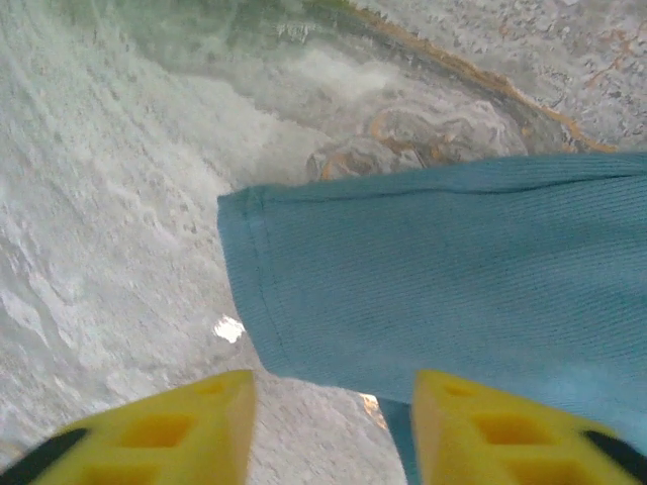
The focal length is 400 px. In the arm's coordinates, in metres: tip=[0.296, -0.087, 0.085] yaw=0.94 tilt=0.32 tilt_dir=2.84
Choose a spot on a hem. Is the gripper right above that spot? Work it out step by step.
Hem: pixel (247, 278)
Where the gripper would land: (350, 314)
Error right in the picture ≈ -0.041 m
Error up in the picture ≈ 0.012 m
Picture right, in the arm's axes = (cos(yaw), sin(yaw)) = (cos(0.94), sin(0.94)) = (0.590, 0.808)
Picture up, in the arm's axes = (-sin(yaw), cos(yaw)) = (-0.808, 0.590)
Move = error right * picture right + error up * picture up = -0.041 * (0.590, 0.808) + 0.012 * (-0.808, 0.590) = (-0.034, -0.026) m
Target = tip + move = (0.296, -0.087) + (-0.034, -0.026) = (0.262, -0.113) m
Distance to move = sqrt((-0.034)^2 + (-0.026)^2) = 0.043 m
Lined up (within 0.02 m)? 0.043 >= 0.02, so no
